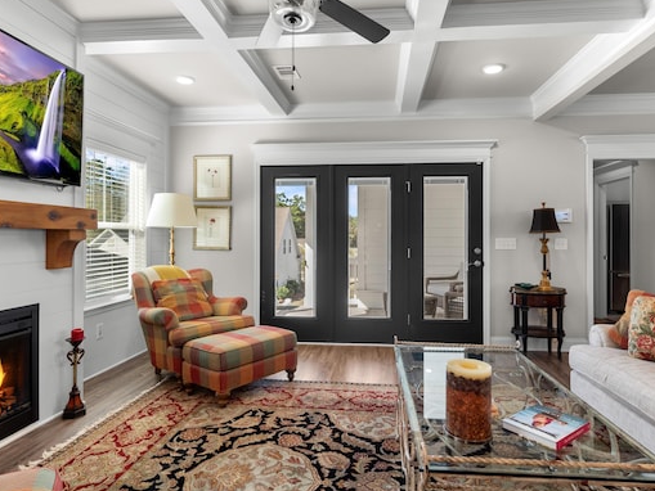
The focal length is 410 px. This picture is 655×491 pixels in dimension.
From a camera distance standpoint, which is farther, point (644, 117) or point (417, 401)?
point (644, 117)

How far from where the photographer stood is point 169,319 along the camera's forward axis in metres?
3.02

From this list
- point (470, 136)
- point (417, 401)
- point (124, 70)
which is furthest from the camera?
point (470, 136)

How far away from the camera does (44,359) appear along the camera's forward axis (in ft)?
8.46

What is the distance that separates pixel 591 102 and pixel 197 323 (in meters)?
4.24

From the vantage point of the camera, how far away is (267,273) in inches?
177

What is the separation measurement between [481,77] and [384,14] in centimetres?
144

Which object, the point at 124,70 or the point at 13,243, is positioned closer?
the point at 13,243

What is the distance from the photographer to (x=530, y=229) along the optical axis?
157 inches

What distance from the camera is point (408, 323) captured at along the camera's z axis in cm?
430

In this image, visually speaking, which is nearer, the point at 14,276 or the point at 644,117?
the point at 14,276

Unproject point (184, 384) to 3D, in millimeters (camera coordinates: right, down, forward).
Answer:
(-1053, 1031, 3088)

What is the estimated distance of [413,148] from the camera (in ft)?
13.8

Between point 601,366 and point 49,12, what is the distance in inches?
154

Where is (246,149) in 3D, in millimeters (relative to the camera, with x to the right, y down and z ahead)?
(-883, -1051, 4485)

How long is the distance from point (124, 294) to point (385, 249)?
2.58m

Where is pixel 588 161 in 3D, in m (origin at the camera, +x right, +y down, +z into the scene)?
(2.64, -0.85, 4.03)

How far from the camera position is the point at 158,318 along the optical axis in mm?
3013

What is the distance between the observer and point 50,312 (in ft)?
8.64

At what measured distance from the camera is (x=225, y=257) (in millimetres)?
4529

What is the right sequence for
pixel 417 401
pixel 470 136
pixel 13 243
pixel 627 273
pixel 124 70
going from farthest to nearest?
pixel 627 273 → pixel 470 136 → pixel 124 70 → pixel 13 243 → pixel 417 401

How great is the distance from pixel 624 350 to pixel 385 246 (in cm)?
230

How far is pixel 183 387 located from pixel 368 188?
8.41 ft
